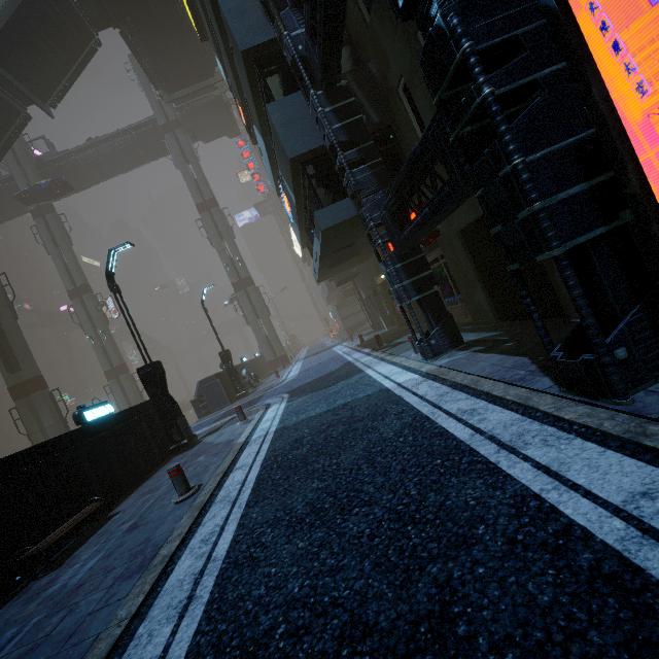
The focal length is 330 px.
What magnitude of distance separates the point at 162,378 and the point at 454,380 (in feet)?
30.9

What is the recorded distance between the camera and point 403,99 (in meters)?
8.08

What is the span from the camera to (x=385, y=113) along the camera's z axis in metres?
8.57

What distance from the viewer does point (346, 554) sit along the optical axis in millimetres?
2637

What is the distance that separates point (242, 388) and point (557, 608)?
746 inches

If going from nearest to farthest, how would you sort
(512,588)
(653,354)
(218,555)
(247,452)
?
(512,588) < (653,354) < (218,555) < (247,452)

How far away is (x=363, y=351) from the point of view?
15.4 metres

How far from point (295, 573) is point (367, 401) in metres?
4.28

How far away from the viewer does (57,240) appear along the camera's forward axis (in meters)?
33.6

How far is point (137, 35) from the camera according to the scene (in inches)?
922

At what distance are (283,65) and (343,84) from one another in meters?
2.66

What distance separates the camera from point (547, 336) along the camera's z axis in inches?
136

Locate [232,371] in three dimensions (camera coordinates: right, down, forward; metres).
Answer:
(-5.73, 2.45, 19.39)

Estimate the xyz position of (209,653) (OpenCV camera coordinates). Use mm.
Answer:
(-831, 2242, 2281)

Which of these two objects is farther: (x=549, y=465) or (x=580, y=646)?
(x=549, y=465)

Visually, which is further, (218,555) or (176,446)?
(176,446)

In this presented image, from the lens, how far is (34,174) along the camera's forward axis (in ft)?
110

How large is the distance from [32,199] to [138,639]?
39838mm

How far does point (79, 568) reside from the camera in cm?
482

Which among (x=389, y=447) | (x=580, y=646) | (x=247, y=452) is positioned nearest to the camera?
(x=580, y=646)

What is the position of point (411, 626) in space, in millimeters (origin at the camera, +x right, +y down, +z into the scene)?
(458, 1660, 1842)

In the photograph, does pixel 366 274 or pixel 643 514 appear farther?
pixel 366 274

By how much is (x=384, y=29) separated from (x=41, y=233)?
40.2m
